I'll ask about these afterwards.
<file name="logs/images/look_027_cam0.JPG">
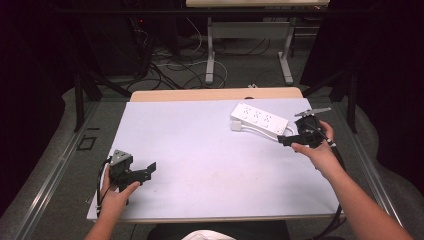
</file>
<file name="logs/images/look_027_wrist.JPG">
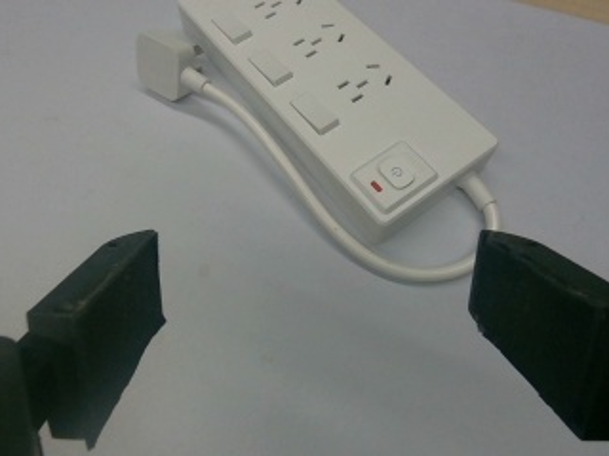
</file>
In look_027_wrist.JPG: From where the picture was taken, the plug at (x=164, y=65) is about 9.8in away.
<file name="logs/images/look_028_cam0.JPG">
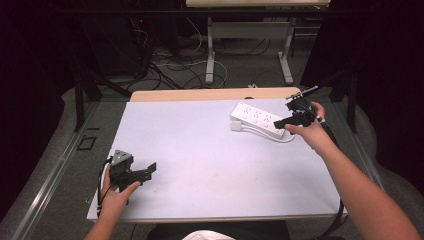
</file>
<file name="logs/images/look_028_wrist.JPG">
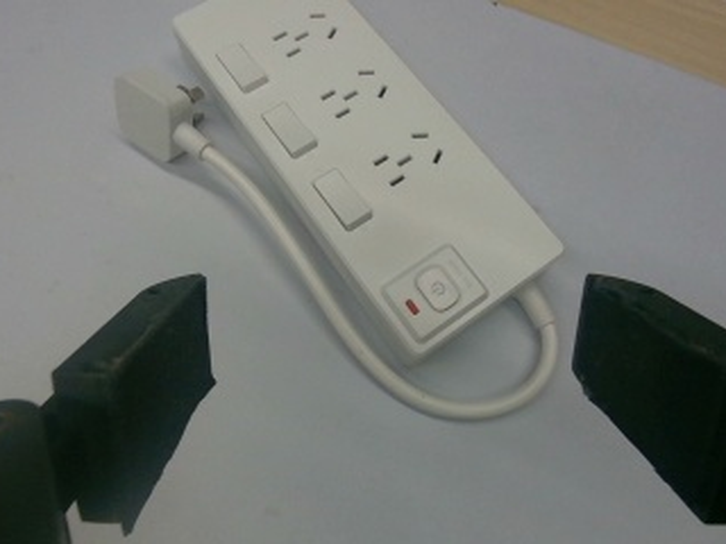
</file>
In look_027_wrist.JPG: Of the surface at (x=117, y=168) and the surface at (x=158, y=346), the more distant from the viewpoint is the surface at (x=117, y=168).
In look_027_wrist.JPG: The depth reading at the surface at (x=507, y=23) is 11.8in.
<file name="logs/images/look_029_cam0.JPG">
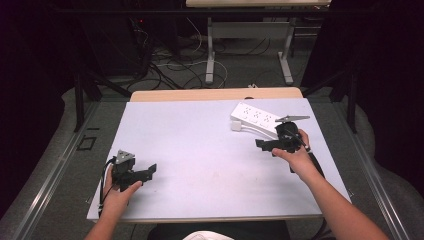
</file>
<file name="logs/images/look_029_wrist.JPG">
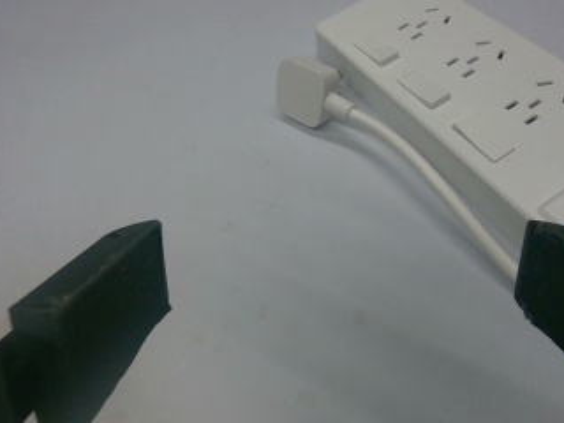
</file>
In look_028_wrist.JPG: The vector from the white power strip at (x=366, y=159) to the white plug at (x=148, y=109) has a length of 4.1in.
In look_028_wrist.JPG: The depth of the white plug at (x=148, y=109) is 8.9in.
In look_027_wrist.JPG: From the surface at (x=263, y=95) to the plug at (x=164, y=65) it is 2.6in.
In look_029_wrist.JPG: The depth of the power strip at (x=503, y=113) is 7.4in.
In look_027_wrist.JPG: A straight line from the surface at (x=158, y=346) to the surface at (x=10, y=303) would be 3.5in long.
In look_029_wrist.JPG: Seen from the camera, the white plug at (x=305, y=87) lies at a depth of 8.8in.
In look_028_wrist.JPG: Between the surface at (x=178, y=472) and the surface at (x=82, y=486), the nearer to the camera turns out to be the surface at (x=82, y=486).
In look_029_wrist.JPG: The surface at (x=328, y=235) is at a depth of 8.0in.
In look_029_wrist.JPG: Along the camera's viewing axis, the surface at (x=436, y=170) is 8.2in out.
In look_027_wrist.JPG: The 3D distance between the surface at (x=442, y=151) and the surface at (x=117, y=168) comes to 7.5in.
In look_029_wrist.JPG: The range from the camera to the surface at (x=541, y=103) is 7.4in.
